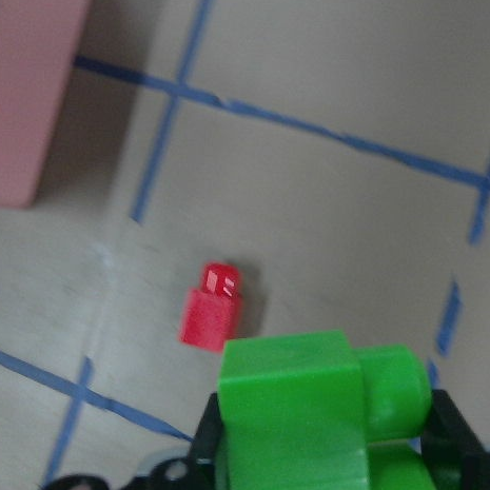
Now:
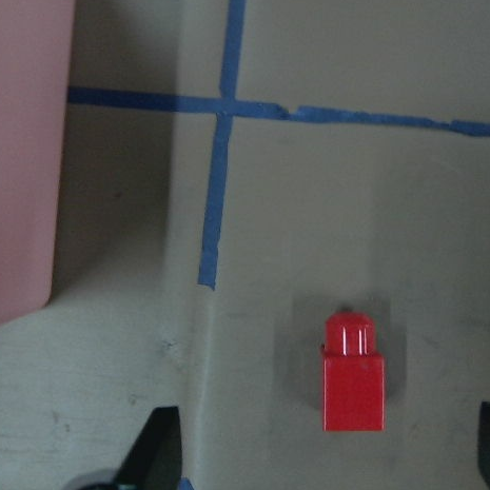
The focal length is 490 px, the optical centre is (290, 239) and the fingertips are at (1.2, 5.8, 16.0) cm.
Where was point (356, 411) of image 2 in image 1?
[205, 334]
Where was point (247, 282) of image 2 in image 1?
[163, 225]
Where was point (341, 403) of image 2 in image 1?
[196, 325]
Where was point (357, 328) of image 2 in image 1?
[225, 275]
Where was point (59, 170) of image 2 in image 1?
[54, 109]
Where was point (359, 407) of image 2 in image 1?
[208, 331]
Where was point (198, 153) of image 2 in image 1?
[150, 120]
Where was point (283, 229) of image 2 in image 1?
[198, 191]
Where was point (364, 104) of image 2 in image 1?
[276, 106]
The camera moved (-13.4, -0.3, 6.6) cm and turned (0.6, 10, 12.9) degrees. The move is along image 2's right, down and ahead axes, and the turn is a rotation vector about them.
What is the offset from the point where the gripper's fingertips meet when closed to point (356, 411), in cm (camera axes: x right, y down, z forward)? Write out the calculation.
Same point in image 1: (205, 334)
Lens distortion: small
With the camera's turn undone = (205, 334) rotated by (-0.6, -10, -12.9) degrees = (139, 371)
Shift in x = 139 - 356 = -217 px
Pixels from centre = 139 - 290 = -151 px
Depth = (focal length * move right - pixels from centre * move ahead) / shift = (490 * (-13.4) - (-151) * 6.6) / (-217) = (-6566 - (-996.6)) / (-217) = -5569.4 / (-217) = 25.7 cm
Right of the camera = (x - centre x) * depth / focal length = (356 - 290) * 25.7 / 490 = 3.5 cm
Down from the camera = (y - centre y) * depth / focal length = (411 - 239) * 25.7 / 490 = 9.0 cm
From the fingertips = (right, down, depth) - fingertips = (3.5, 9.0, 25.7) - (1.2, 5.8, 16.0) = (2.3, 3.2, 9.7) cm
Is that point where the fingertips would close? no
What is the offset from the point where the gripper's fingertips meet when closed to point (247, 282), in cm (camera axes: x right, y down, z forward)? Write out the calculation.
Same point in image 1: (163, 225)
Lens distortion: small
With the camera's turn undone = (163, 225) rotated by (-0.6, -10, -12.9) degrees = (68, 270)
Shift in x = 68 - 247 = -179 px
Pixels from centre = 68 - 290 = -222 px
Depth = (focal length * move right - pixels from centre * move ahead) / shift = (490 * (-13.4) - (-222) * 6.6) / (-179) = (-6566 - (-1465.2)) / (-179) = -5100.8 / (-179) = 28.5 cm
Right of the camera = (x - centre x) * depth / focal length = (247 - 290) * 28.5 / 490 = -2.5 cm
Down from the camera = (y - centre y) * depth / focal length = (282 - 239) * 28.5 / 490 = 2.5 cm
From the fingertips = (right, down, depth) - fingertips = (-2.5, 2.5, 28.5) - (1.2, 5.8, 16.0) = (-3.7, -3.3, 12.5) cm
Is that point where the fingertips would close? no
